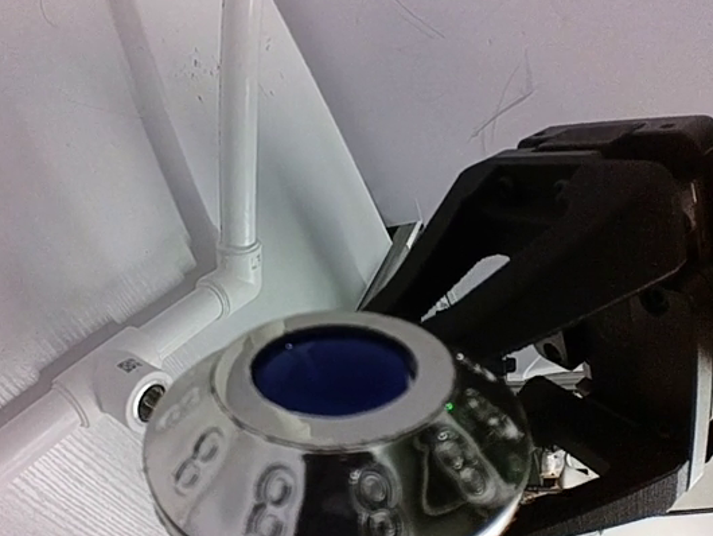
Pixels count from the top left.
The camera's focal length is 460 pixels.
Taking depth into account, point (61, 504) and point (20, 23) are 30.1 cm apart.
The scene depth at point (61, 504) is 20.8 cm.
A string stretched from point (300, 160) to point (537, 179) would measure 36.8 cm.
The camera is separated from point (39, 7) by 22.0 cm.
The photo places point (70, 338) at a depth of 23.5 cm.
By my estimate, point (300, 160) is 44.6 cm from the camera.
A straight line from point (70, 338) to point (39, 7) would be 22.1 cm long.
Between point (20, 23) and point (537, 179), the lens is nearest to point (537, 179).
